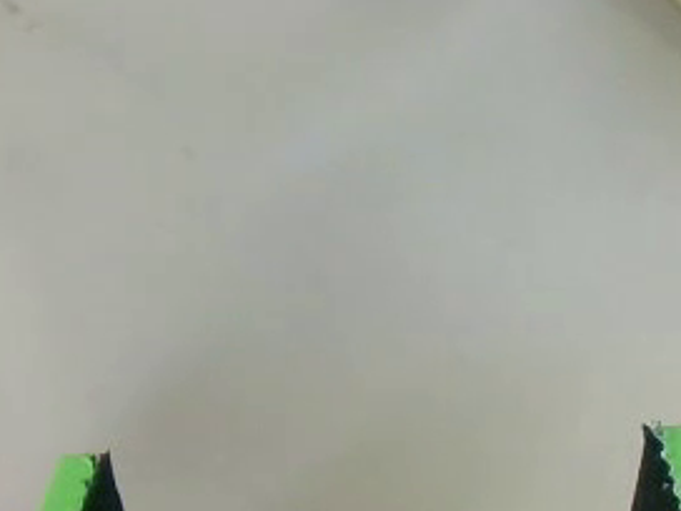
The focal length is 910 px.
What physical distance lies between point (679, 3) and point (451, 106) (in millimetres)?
104

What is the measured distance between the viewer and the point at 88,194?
0.338 meters

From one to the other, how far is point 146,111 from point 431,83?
0.109m

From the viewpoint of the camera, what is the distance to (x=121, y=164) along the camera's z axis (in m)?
0.338

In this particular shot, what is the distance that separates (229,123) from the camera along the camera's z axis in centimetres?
33.8

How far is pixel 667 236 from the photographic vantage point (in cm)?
34.3

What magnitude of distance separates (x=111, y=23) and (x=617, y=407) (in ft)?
0.814

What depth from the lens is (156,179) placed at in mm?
338

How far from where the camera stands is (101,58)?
0.337m

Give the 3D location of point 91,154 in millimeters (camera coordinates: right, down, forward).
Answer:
(-95, -38, 337)

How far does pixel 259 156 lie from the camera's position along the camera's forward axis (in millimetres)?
339

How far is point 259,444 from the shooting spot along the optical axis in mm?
341

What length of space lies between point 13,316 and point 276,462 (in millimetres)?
116

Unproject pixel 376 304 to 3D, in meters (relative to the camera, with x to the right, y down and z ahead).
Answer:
(0.014, 0.018, 0.341)

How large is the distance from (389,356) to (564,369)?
0.225ft

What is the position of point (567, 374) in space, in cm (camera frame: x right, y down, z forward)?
(8.8, 4.7, 34.3)

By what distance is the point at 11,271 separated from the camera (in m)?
0.338

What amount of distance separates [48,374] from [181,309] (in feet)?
0.194
